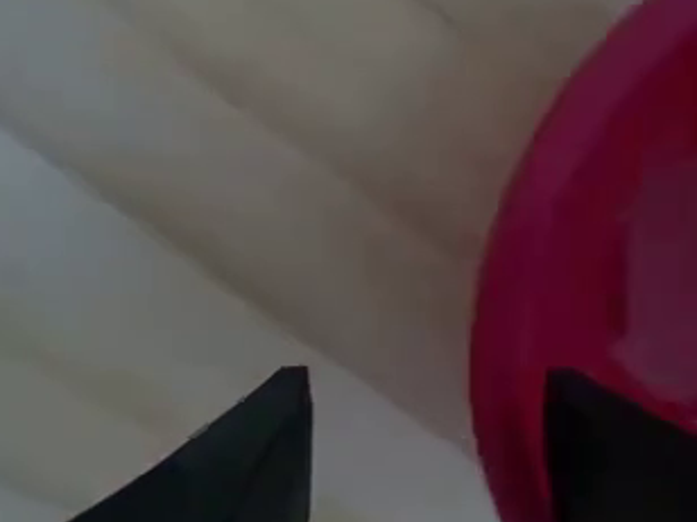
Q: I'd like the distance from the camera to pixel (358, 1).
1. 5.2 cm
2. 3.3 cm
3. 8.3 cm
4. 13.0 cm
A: 4.
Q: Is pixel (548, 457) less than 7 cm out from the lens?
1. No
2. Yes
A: 1.
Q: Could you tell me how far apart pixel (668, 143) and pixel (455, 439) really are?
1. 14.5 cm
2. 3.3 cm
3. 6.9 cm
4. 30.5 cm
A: 3.
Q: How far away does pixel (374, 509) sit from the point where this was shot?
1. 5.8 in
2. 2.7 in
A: 1.
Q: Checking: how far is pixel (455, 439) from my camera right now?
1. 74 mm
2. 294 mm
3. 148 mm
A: 3.
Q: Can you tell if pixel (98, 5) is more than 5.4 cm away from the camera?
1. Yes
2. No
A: 1.
